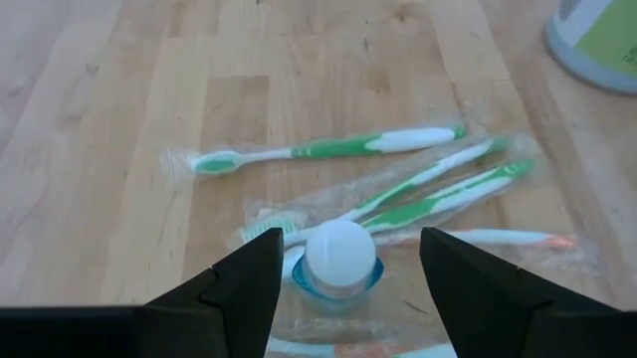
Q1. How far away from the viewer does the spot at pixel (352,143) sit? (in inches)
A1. 8.5

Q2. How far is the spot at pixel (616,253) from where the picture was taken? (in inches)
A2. 7.3

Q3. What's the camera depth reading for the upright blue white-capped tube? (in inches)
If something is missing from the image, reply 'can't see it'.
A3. 3.9

